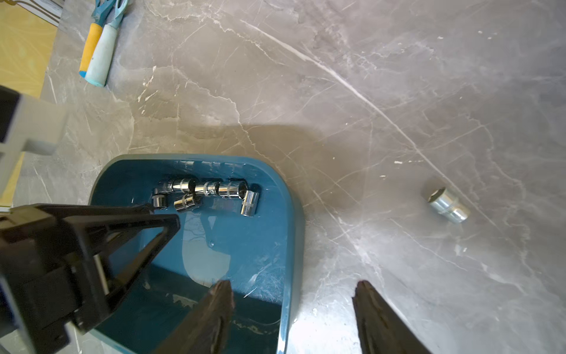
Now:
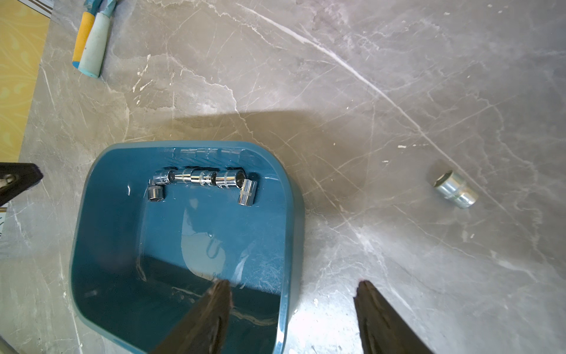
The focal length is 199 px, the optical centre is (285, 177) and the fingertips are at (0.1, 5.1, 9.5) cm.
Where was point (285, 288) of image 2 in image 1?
[287, 296]
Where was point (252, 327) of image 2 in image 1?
[253, 335]
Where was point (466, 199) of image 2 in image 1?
[459, 215]
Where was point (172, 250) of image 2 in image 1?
[173, 258]
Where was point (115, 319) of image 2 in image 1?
[118, 326]
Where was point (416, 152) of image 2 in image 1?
[412, 167]
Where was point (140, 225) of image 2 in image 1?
[143, 233]
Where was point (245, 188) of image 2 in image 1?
[248, 199]
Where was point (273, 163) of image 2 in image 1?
[274, 178]
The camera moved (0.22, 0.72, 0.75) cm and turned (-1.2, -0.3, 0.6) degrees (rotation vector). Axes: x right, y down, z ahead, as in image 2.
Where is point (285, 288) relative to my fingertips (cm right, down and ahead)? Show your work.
In image 1: (287, 296)
Lens distortion: small
Corrected for the turn = (287, 296) rotated by (1.2, 0.3, -0.6) degrees = (289, 290)
Disparity in x = 289 - 285 = 4 px, too small to triangulate
Depth by eye ≈ 12.5 cm
Right of the camera ≈ 0.0 cm
Down from the camera ≈ 6.5 cm
Offset = (right, down, depth) - fingertips = (0.0, 6.5, 12.5) - (0.1, 5.1, 9.5) = (-0.1, 1.4, 3.0) cm
Between the fingers? no
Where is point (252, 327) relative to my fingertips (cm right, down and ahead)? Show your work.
In image 1: (253, 335)
Lens distortion: small
Corrected for the turn = (253, 335) rotated by (1.2, 0.3, -0.6) degrees = (256, 329)
Disparity in x = 256 - 252 = 4 px, too small to triangulate
Depth by eye ≈ 18.7 cm
Right of the camera ≈ -3.2 cm
Down from the camera ≈ 13.1 cm
Offset = (right, down, depth) - fingertips = (-3.2, 13.1, 18.7) - (0.1, 5.1, 9.5) = (-3.3, 8.0, 9.2) cm
Between the fingers? no
